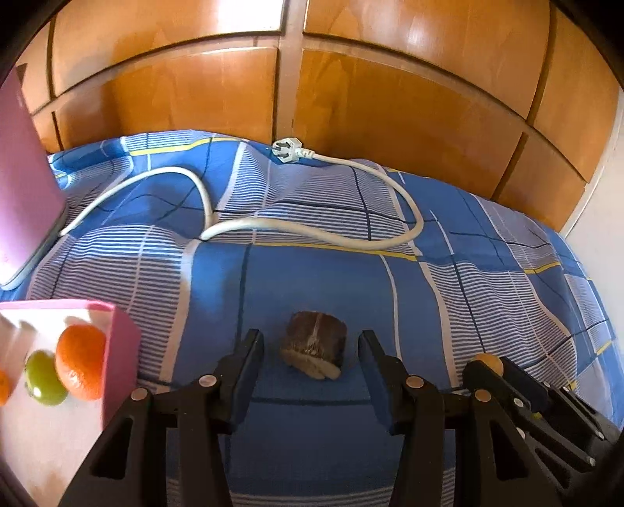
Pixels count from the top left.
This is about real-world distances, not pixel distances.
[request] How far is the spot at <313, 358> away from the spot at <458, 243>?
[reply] 19.2 centimeters
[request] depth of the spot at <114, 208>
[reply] 17.2 centimeters
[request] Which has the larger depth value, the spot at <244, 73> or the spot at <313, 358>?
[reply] the spot at <244, 73>
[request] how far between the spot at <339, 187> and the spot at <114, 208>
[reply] 22.7 centimeters
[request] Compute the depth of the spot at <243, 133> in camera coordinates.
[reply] 25.5 centimeters
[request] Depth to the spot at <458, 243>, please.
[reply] 20.5 centimeters
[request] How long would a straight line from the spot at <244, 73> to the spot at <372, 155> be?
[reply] 19.5 centimeters
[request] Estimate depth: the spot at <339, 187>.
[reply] 21.7 centimeters
